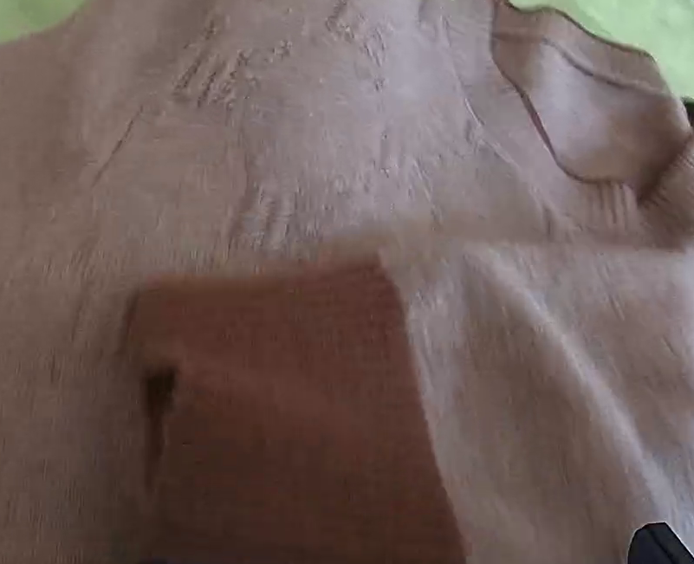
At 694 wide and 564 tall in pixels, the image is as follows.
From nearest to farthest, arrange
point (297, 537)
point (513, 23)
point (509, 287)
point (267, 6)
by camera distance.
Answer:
point (297, 537) → point (509, 287) → point (267, 6) → point (513, 23)

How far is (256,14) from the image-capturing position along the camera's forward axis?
154 mm

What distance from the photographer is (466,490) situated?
0.337 ft

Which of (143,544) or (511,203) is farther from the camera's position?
(511,203)

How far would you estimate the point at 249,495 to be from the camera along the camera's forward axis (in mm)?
92

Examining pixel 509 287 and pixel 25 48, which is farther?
pixel 25 48

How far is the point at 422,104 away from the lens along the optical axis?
7.14 inches

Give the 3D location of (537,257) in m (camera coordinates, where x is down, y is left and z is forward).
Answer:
(-0.008, -0.053, 0.143)

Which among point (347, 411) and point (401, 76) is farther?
point (401, 76)

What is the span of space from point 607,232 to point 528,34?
0.337ft

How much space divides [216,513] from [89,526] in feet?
0.104

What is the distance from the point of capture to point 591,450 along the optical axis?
0.352ft

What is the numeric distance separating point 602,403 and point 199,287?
3.93 inches

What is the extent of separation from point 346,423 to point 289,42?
119 millimetres

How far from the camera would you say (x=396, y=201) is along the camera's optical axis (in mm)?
159

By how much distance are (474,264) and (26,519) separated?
12.1 centimetres

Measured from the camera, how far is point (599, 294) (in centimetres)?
13.8

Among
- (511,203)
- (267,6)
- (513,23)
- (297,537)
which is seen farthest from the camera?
(513,23)

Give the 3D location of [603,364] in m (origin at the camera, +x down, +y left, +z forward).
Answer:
(0.020, -0.066, 0.125)

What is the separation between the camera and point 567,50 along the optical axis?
0.223 m

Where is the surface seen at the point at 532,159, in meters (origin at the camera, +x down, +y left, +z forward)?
(-0.049, -0.070, 0.195)

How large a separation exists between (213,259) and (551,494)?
0.323 ft

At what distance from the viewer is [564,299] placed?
0.134 metres
